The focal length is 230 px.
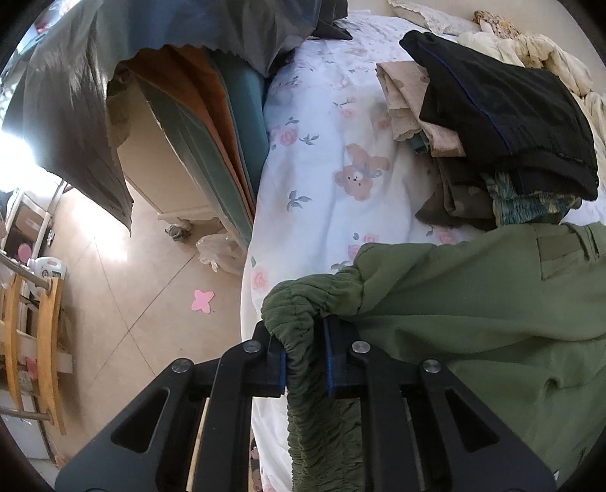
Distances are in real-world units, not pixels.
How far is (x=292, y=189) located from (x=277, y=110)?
0.338 feet

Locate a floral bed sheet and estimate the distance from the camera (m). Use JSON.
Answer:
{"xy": [325, 182], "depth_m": 0.196}

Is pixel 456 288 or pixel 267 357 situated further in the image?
pixel 456 288

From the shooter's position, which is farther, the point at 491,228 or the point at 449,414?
the point at 491,228

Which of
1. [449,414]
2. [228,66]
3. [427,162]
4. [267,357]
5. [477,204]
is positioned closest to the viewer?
[449,414]

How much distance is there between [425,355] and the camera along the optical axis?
0.386 feet

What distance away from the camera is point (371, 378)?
0.06 metres

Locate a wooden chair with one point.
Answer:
(33, 348)

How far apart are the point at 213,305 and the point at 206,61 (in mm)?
672

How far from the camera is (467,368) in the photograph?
4.36 inches

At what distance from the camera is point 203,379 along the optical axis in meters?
0.07

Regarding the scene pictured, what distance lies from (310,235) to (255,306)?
0.07m

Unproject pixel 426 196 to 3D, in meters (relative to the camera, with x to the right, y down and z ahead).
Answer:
(0.121, -0.050, 0.204)

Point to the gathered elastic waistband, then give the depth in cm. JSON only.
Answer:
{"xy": [303, 314], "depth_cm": 9.4}

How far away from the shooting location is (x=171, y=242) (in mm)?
757

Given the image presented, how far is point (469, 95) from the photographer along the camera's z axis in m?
0.12

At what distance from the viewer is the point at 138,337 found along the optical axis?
0.63 meters

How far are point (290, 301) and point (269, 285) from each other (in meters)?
0.09

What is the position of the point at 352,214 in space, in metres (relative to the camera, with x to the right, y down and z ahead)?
(0.040, -0.027, 0.188)

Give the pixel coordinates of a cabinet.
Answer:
(166, 162)

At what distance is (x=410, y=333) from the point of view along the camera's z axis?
0.383 ft
